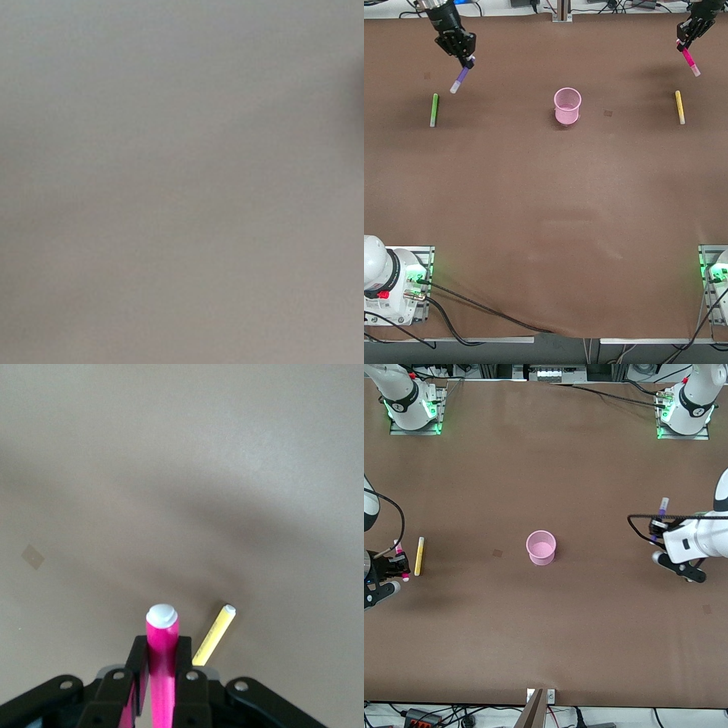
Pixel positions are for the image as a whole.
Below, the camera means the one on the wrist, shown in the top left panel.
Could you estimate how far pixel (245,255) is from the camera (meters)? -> About 0.430 meters from the camera.
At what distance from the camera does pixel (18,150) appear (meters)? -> Roughly 0.368 meters from the viewpoint.
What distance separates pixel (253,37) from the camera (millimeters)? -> It's roughly 399 millimeters from the lens.
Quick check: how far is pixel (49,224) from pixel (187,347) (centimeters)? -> That's roughly 13.3 centimeters.
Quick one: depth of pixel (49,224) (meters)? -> Pixel (49,224) sits about 0.382 meters away.
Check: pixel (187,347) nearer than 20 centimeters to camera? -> nope
